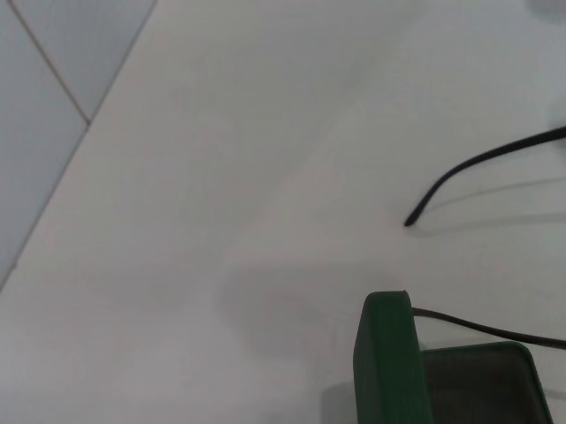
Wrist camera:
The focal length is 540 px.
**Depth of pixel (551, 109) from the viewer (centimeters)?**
37.5 cm

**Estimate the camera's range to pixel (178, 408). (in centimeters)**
30.7 cm

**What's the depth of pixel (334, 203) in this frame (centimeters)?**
36.5 cm

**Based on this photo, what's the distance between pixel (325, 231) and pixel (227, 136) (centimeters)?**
12.4 cm

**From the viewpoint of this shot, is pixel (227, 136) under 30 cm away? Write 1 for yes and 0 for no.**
0

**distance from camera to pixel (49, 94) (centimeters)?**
40.9 cm

